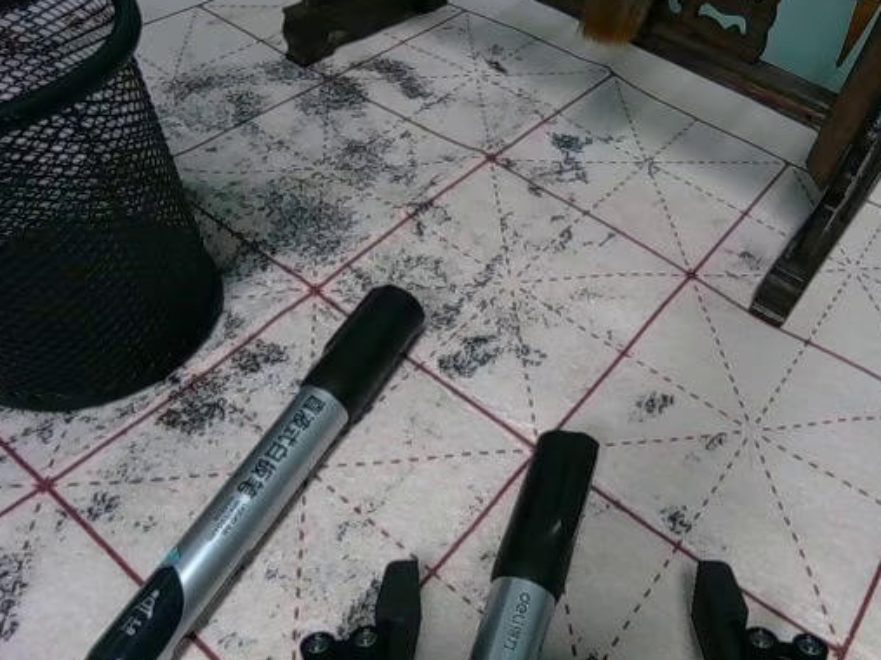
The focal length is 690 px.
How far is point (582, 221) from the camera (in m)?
0.274
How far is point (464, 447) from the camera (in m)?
0.208
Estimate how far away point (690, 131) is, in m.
0.321
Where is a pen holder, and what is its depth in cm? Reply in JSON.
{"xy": [70, 209], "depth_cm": 16.1}
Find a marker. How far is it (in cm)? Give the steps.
Location: (525, 547)
Opposite edges: (491, 577), (558, 596)
Span in the image = √((558 − 491)² + (596 − 577)²) = 70 px
Actual span ≈ 1.7 cm
Depth = focal length × actual span ÷ span in the image = 690 × 1.7 ÷ 70 = 16.8 cm
